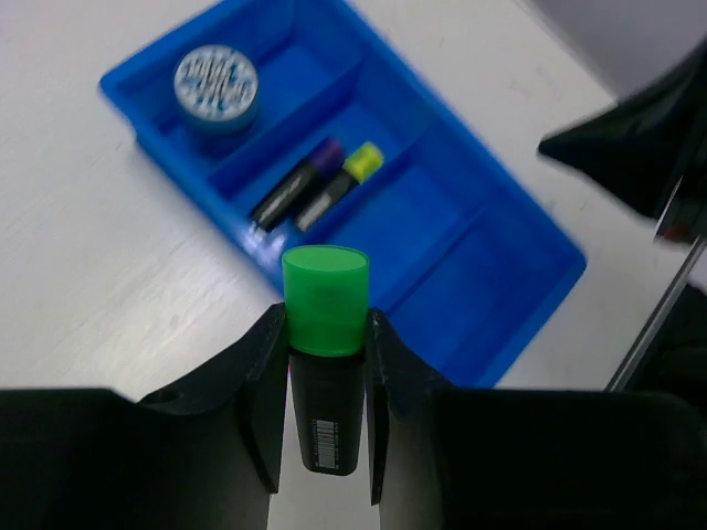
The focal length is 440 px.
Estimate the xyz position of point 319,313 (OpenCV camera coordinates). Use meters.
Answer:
(-0.008, 0.013, 0.129)

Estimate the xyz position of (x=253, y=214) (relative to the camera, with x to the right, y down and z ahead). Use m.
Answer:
(-0.077, -0.046, 0.367)

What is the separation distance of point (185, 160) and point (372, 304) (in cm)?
19.4

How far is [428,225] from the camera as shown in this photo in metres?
0.415

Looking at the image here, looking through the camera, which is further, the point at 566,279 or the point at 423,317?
the point at 423,317

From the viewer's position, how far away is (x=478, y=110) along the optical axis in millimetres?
459

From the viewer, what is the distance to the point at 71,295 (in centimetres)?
33.8

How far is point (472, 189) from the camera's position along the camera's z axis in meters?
0.381

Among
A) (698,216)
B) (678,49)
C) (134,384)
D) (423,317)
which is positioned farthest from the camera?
(678,49)

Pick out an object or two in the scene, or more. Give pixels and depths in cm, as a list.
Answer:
- purple-ended [297,186]: 37.5 cm
- green cap [325,298]: 12.7 cm

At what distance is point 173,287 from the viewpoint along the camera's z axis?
0.357 metres

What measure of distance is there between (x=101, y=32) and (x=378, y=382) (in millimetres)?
443

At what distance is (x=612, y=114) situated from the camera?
0.748 feet

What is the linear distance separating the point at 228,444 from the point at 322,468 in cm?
11.9

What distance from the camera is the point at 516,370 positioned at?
411 millimetres

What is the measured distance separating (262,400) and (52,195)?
1.155 feet

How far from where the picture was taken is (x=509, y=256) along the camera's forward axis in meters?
0.409

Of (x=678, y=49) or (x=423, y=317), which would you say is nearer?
(x=423, y=317)
